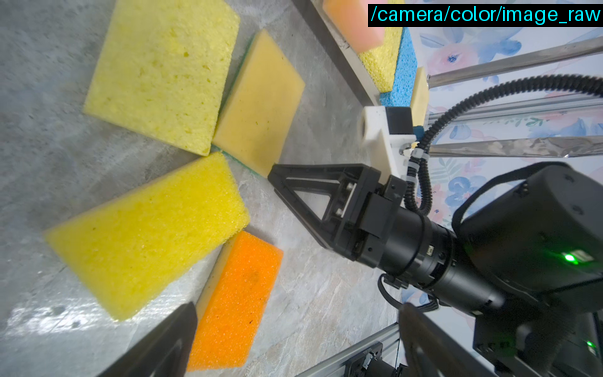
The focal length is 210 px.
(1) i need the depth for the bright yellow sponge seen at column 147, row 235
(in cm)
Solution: Maybe 14.6 cm.
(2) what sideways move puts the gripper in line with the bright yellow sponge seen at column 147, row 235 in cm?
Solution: I'd say 10.2 cm left.
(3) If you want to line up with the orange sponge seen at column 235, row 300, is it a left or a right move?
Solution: I'm going with left.
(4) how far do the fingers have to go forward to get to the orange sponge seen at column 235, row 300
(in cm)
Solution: The orange sponge seen at column 235, row 300: 8.0 cm.
